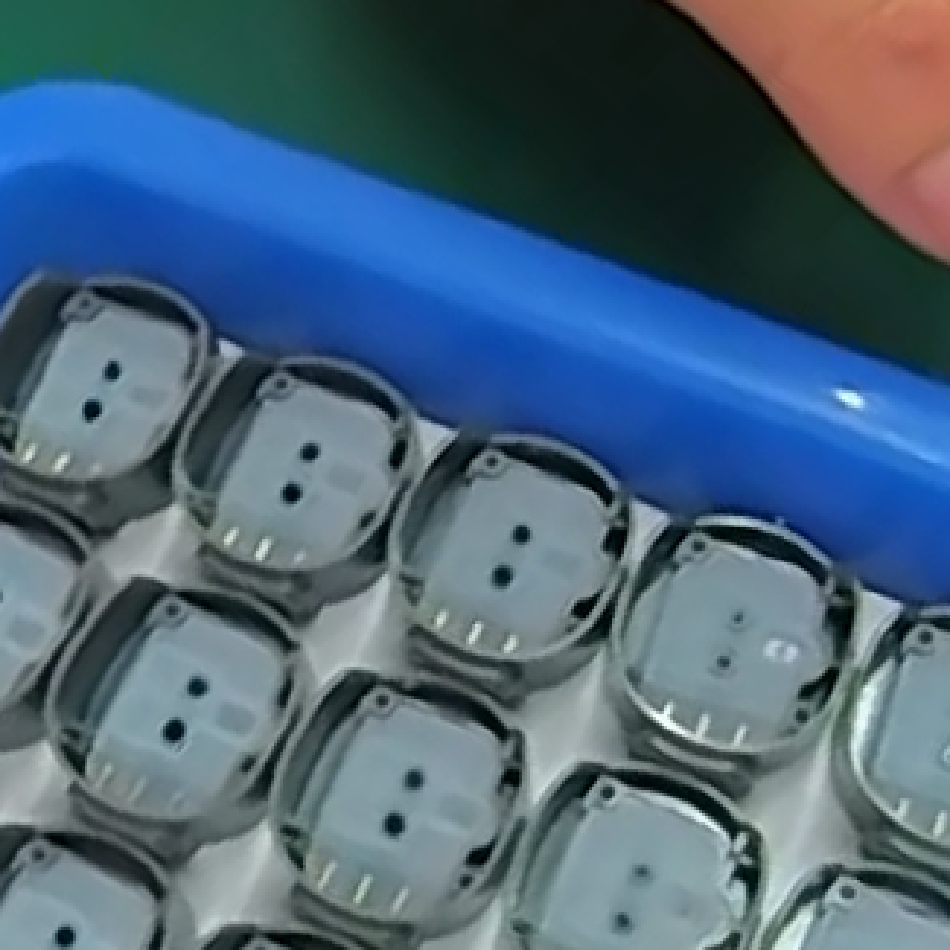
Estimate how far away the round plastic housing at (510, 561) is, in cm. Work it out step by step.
Endpoints: (510, 437), (512, 689)
Real size: about 2.8 cm
Size in the image = sqrt((512 - 510)^2 + (689 - 437)^2) = 252 px
Focal length: about 1900 px
Distance = focal length * real size / size in the image = 1900 * 2.8 / 252 = 21.1 cm
